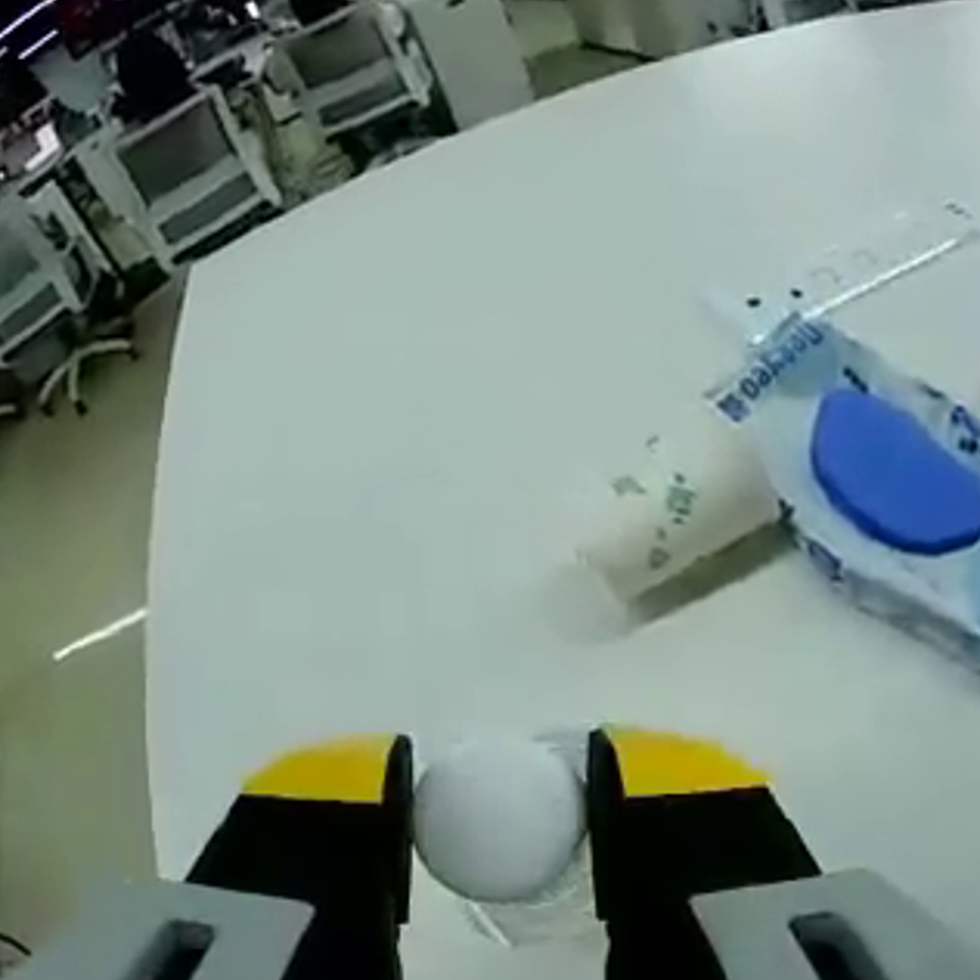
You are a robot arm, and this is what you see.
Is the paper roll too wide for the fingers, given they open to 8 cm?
No
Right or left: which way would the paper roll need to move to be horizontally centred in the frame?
Left
